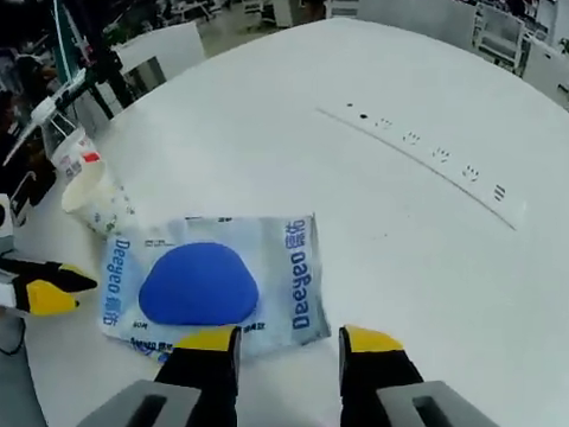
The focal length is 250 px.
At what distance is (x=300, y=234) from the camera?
19.7 centimetres

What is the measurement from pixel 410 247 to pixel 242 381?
0.173 m

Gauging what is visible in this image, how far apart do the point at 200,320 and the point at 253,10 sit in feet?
15.966

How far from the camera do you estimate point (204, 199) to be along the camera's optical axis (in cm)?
26.2

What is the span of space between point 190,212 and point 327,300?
0.166 metres

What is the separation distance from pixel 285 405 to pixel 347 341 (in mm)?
101

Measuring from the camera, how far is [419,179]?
233 millimetres

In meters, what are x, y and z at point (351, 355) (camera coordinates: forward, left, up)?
(0.079, -0.024, -0.052)

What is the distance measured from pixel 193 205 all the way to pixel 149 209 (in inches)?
2.49

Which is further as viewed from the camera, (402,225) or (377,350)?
(402,225)

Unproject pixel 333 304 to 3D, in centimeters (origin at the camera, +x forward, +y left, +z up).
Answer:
(17.8, -3.7, -6.9)

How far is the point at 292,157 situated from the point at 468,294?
0.228m

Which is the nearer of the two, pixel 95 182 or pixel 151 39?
pixel 95 182

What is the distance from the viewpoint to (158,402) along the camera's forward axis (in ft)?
0.169

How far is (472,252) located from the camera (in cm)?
17.8

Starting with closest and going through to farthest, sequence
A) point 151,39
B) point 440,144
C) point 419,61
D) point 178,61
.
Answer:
point 440,144
point 419,61
point 151,39
point 178,61

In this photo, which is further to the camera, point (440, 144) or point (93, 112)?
point (93, 112)

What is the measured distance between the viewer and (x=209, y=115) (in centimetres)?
37.0

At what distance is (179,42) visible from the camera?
148.6cm

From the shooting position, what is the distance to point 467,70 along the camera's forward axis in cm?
39.2

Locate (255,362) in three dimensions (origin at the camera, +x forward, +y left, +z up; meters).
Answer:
(0.160, 0.022, -0.109)

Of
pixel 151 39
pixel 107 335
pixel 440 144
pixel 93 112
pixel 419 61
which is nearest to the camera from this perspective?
pixel 107 335

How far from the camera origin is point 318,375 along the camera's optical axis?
0.148m
